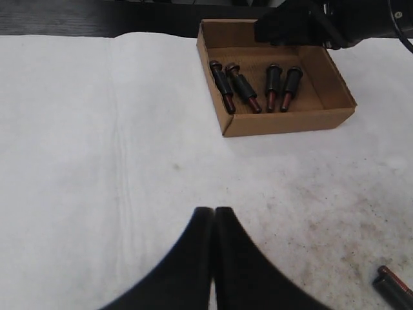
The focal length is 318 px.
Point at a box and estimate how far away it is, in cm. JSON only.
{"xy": [284, 123], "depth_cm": 35.7}
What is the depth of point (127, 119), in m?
0.343
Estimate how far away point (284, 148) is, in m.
0.366
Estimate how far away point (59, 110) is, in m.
0.332
